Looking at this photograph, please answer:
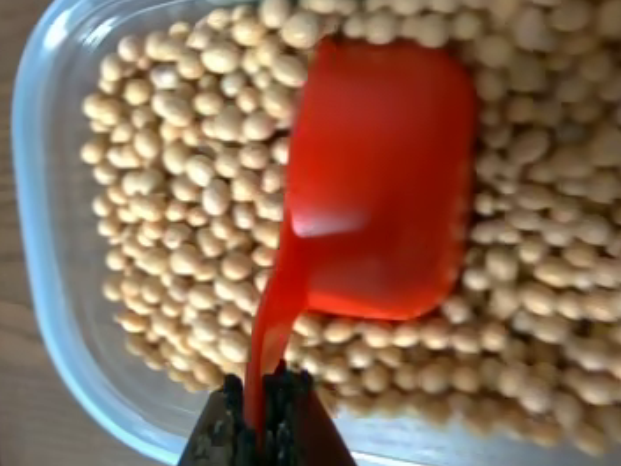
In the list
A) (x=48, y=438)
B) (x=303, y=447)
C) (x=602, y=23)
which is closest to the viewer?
(x=303, y=447)

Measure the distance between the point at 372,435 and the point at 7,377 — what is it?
203 mm

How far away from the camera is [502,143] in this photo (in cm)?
11.4

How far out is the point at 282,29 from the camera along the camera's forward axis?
0.121 meters

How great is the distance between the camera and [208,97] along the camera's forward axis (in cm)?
13.0

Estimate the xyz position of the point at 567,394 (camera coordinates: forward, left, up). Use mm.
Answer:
(117, -50, -32)

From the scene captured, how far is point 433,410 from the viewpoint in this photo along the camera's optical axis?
0.125 meters

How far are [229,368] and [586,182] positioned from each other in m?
0.088

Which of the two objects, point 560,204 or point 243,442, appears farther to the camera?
point 560,204

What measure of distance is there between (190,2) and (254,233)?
0.053 m

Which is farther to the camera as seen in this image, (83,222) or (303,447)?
(83,222)

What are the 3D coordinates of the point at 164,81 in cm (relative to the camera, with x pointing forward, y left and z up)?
(13.2, 3.5, 3.6)

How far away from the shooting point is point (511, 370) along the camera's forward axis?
0.120 m

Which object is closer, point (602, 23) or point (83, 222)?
point (602, 23)

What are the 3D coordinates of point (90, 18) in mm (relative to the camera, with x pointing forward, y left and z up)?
(119, 48, 47)

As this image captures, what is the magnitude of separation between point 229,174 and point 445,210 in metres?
0.051

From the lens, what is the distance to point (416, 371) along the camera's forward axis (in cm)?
12.8

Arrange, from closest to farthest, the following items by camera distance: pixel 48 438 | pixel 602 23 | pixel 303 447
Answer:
pixel 303 447
pixel 602 23
pixel 48 438

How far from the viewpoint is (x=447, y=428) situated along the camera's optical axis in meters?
0.126

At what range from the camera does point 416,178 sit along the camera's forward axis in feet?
0.367

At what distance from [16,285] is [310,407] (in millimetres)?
210

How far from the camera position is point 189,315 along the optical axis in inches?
5.61

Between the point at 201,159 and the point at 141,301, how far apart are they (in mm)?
41
